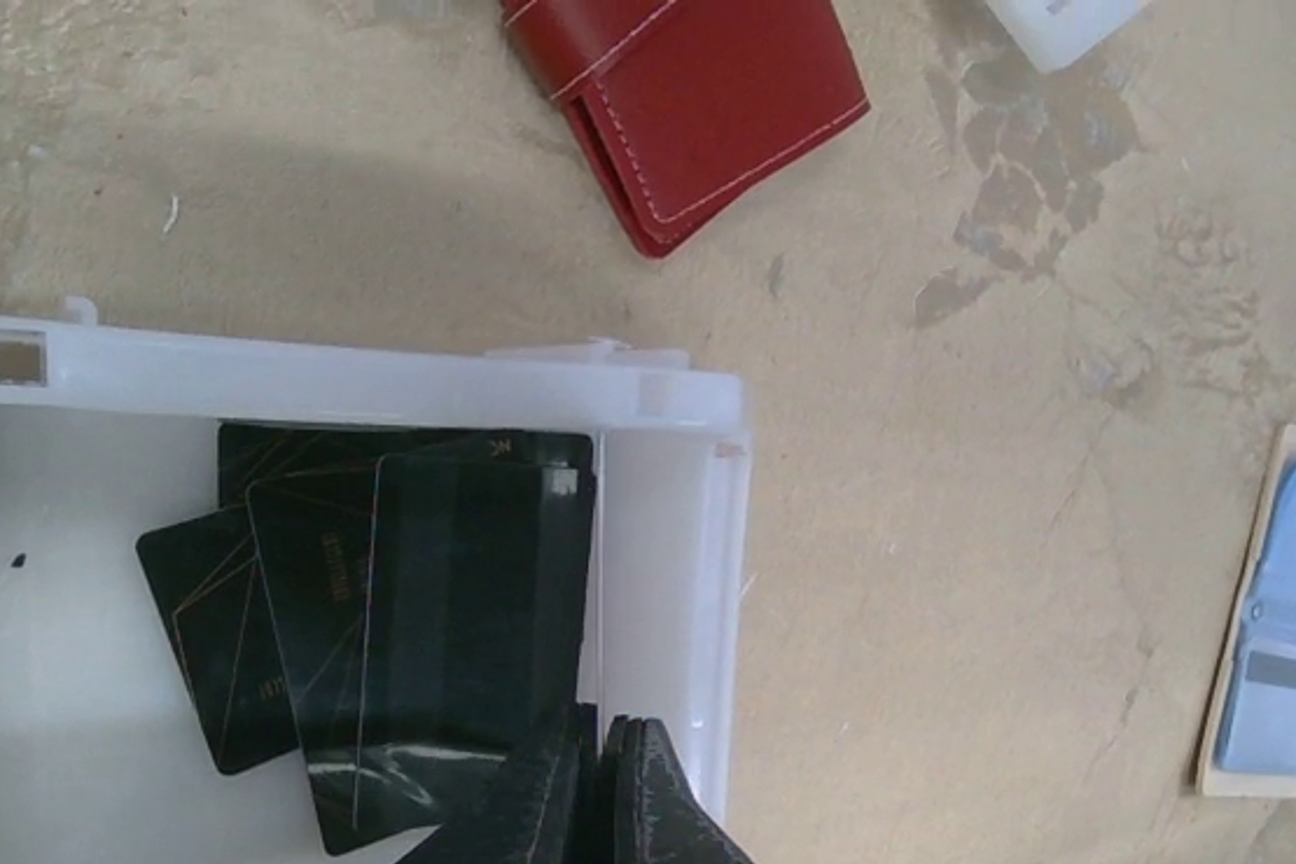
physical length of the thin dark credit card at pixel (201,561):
2.1 inches
